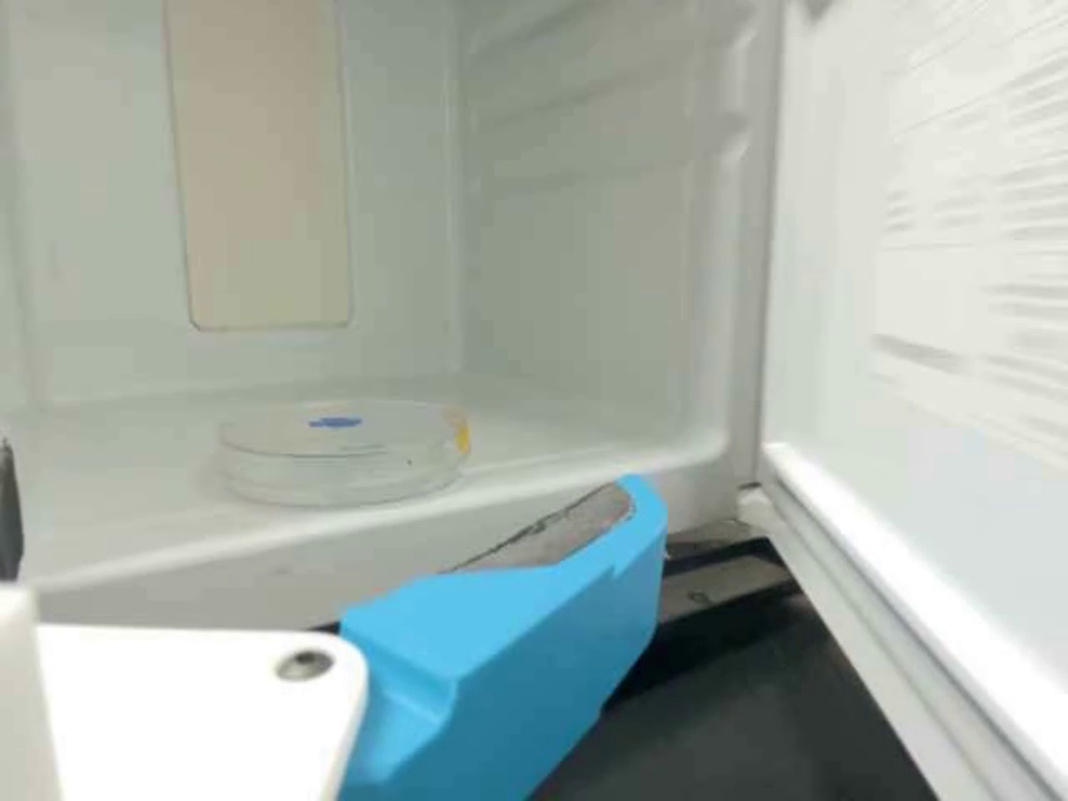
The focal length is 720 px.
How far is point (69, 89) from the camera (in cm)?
40.2
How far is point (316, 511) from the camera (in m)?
0.248
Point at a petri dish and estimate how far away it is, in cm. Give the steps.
Location: (344, 459)
Opposite edges: (220, 457), (469, 450)
Apparent span = √((469 − 220)² + (457 − 450)²) = 249 px
True span ≈ 10.7 cm
Distance = focal length × true span / apparent span = 720 × 10.7 / 249 = 30.9 cm
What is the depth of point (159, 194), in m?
0.433
